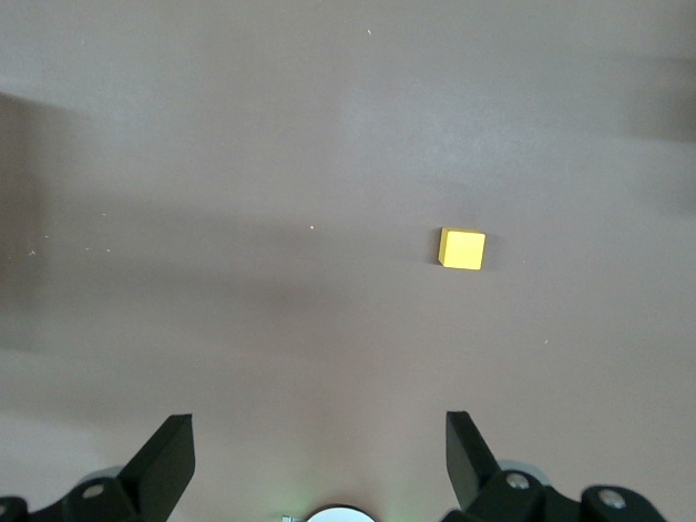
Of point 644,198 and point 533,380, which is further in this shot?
point 533,380

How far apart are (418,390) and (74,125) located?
646 millimetres

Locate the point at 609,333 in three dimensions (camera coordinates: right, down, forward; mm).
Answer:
(390, 108, 634)

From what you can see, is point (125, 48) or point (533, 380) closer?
point (125, 48)

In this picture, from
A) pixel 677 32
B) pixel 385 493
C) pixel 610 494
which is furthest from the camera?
pixel 385 493

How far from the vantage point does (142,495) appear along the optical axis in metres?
0.113

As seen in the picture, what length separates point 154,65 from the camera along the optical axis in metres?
0.594

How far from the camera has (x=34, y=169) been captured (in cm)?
63.3

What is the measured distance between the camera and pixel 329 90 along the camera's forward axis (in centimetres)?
58.9

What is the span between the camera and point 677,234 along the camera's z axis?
600mm

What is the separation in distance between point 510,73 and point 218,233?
0.464 metres

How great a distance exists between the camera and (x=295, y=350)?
66.7 cm

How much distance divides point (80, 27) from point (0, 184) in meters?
0.263

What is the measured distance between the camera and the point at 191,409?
0.697 meters

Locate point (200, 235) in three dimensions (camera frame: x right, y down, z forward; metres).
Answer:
(-0.220, -0.038, 0.638)

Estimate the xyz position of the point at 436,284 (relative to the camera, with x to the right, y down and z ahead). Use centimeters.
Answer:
(13.0, 3.5, 63.4)

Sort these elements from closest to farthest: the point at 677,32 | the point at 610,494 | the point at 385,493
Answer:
the point at 610,494
the point at 677,32
the point at 385,493

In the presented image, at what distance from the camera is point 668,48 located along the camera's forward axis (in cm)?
55.5

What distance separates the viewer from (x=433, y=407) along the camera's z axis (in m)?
0.673

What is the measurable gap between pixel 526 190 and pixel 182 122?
1.628 feet

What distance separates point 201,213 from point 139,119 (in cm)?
15.7

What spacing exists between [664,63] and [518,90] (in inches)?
7.41

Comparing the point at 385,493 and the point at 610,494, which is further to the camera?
the point at 385,493
